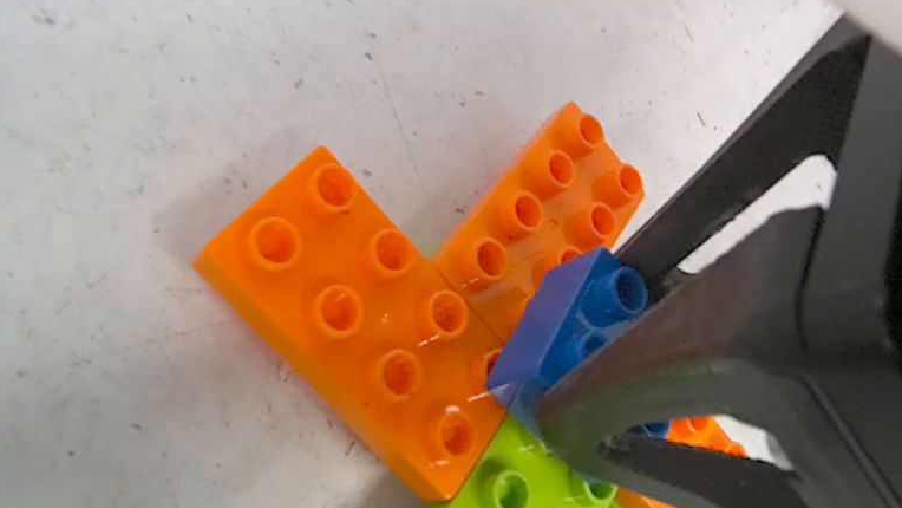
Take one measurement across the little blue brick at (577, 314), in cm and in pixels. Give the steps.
Actual size ≈ 3.4 cm
Opposite edges: (503, 404), (621, 262)
Apparent size = √((621 - 503)² + (404 - 262)²) = 185 px
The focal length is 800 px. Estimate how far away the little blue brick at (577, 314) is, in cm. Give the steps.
Depth = focal length × actual size / apparent size = 800 × 3.4 / 185 = 14.7 cm
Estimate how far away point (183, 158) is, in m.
0.157
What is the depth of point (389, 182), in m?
0.184
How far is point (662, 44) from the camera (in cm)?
26.8
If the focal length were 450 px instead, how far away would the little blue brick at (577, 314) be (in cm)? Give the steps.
Depth = focal length × actual size / apparent size = 450 × 3.4 / 185 = 8.3 cm
